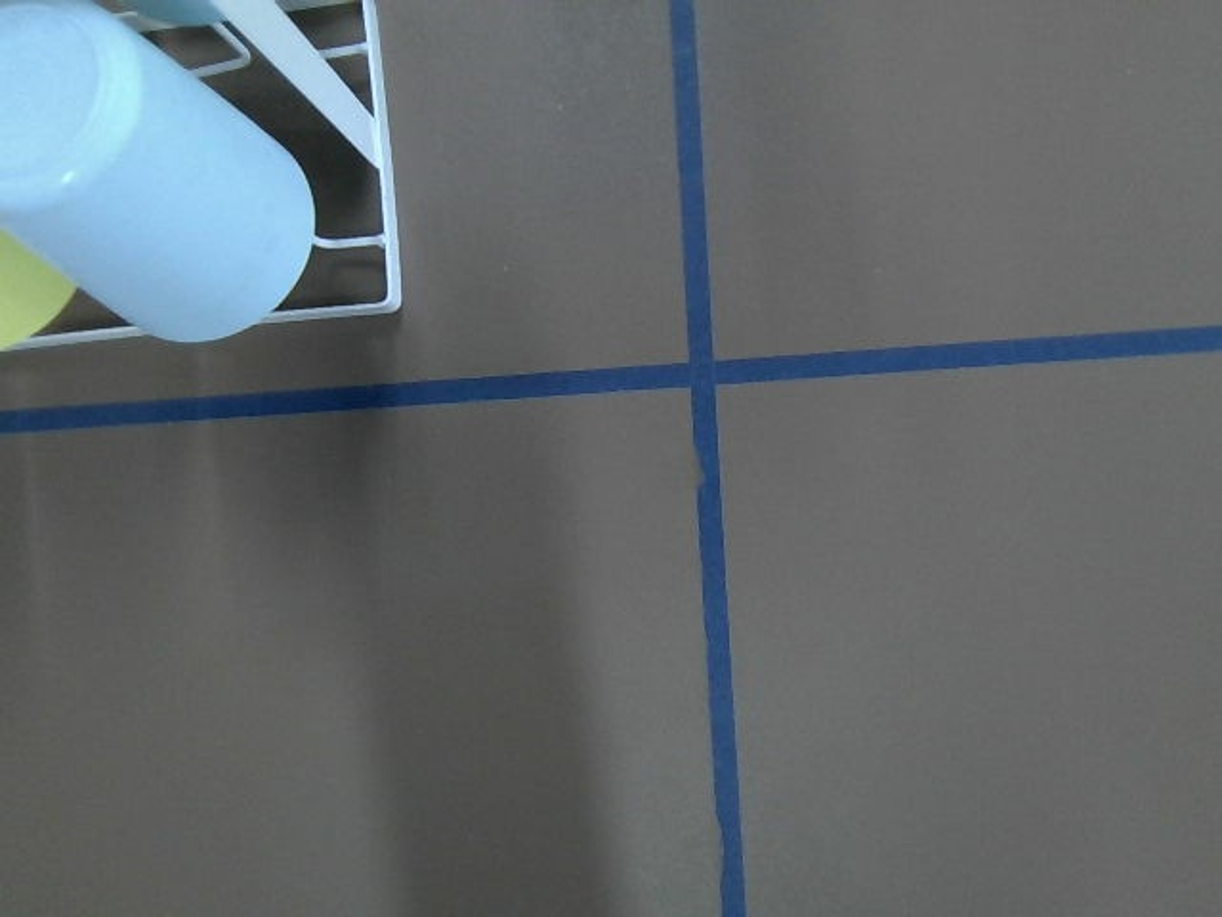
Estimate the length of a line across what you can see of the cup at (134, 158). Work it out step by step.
Physical size ≈ 6.1 cm
Edges: (56, 263), (195, 79)
Size in pixels = √((195 - 56)² + (263 - 79)²) = 231 px
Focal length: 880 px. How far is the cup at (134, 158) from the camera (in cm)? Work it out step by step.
Depth = focal length × physical size / size in pixels = 880 × 6.1 / 231 = 23.2 cm
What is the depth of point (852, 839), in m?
0.355
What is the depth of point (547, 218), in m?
0.360
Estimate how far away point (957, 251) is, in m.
0.351
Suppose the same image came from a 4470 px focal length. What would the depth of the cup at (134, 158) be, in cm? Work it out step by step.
Depth = focal length × physical size / size in pixels = 4470 × 6.1 / 231 = 118.0 cm
